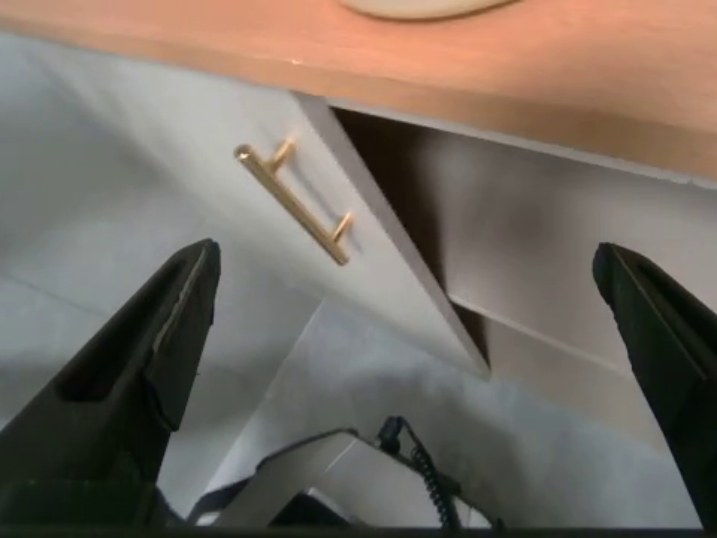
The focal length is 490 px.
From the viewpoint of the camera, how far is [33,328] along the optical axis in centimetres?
69.2

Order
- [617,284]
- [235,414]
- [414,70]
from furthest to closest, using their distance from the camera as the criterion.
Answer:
[235,414]
[414,70]
[617,284]

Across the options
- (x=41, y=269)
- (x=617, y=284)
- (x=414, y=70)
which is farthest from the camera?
(x=41, y=269)

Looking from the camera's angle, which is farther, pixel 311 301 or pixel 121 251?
pixel 311 301

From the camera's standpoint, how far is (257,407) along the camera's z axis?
109.8cm

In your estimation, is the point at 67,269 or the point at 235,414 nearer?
the point at 67,269

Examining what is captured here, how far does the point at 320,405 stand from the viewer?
1.039 m

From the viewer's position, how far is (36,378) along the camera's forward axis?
72.2cm

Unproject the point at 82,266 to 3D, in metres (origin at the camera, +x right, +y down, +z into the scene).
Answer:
(-0.394, -0.003, 0.706)

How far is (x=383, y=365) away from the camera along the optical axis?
100.3 cm

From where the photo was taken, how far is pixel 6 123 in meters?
0.581

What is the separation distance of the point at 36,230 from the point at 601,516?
92.0cm

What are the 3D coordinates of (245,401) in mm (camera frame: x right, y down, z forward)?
(-244, 288, 1063)

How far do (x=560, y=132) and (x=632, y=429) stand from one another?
0.763 meters

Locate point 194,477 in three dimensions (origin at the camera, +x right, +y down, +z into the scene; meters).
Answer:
(-0.347, 0.444, 1.041)

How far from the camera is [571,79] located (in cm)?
16.9

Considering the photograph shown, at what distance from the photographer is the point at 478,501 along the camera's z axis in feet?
2.736

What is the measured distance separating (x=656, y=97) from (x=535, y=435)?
0.788 m

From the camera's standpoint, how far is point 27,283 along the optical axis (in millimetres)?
664

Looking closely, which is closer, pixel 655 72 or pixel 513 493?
pixel 655 72

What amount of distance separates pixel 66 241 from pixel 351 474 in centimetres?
50.8

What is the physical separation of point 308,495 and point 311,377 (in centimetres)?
39.1

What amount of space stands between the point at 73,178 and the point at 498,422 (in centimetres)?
77.1
